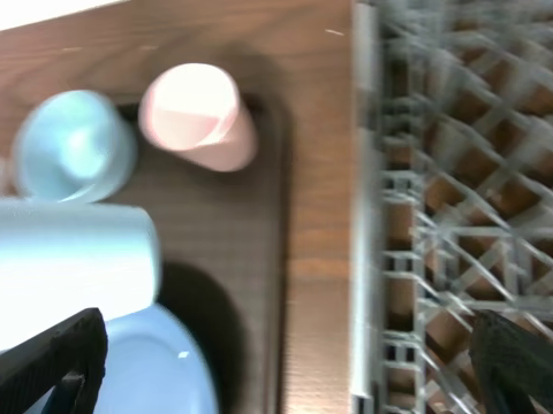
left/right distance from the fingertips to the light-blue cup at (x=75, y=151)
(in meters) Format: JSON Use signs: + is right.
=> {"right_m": -0.248}
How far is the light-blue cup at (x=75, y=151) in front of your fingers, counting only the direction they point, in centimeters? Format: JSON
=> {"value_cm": 33.2}
